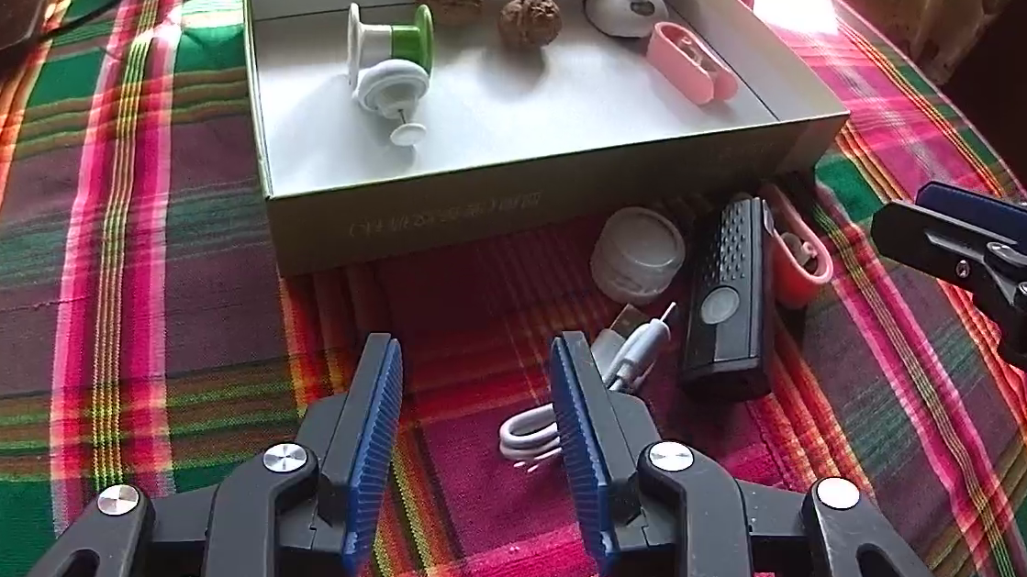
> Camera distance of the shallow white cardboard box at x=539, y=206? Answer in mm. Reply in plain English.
From the lens, the shallow white cardboard box at x=539, y=206 is about 176 millimetres away.
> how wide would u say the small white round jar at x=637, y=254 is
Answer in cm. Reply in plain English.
Measured across, the small white round jar at x=637, y=254 comes to 2.6 centimetres.
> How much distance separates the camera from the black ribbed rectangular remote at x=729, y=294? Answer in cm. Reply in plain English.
The black ribbed rectangular remote at x=729, y=294 has a depth from the camera of 15.2 centimetres.
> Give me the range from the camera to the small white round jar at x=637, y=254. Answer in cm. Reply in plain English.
Along the camera's viewing axis, the small white round jar at x=637, y=254 is 16.3 centimetres out.
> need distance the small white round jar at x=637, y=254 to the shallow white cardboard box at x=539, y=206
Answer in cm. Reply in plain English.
Taking depth into account, the small white round jar at x=637, y=254 and the shallow white cardboard box at x=539, y=206 are 3.4 centimetres apart.
